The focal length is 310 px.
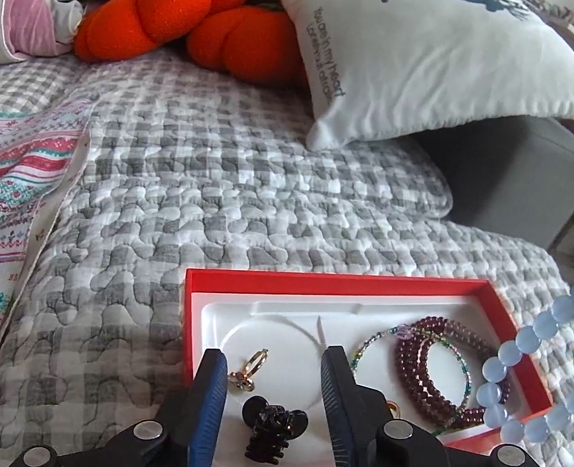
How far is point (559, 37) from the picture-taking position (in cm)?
35.7

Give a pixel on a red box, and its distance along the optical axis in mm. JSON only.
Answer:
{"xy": [331, 281], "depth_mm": 180}

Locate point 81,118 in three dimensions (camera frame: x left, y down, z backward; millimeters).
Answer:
(229, -132, -360)

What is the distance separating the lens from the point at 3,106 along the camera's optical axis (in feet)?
1.336

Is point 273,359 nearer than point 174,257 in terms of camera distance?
Yes

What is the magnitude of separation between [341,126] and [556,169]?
0.278 meters

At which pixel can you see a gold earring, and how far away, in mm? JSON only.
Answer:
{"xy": [249, 372], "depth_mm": 149}

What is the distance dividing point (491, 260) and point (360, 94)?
223mm

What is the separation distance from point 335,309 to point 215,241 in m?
0.106

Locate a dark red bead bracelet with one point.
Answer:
[435, 372]

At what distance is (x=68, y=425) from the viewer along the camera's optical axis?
139 mm

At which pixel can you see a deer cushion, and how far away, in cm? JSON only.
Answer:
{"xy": [435, 47], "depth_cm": 36.4}

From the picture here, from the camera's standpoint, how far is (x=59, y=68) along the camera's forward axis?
56.8cm

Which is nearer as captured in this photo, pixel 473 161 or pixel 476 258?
pixel 476 258

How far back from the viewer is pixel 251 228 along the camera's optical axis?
27.5cm

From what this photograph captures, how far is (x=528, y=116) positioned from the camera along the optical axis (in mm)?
360

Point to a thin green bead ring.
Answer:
(371,341)

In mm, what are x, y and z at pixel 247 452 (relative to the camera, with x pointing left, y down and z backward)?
(14, 80, -121)

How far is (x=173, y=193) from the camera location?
29.2 cm

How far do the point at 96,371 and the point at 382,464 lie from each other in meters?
0.157

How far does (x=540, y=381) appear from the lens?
0.155 m

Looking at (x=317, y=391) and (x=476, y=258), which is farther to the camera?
(x=476, y=258)
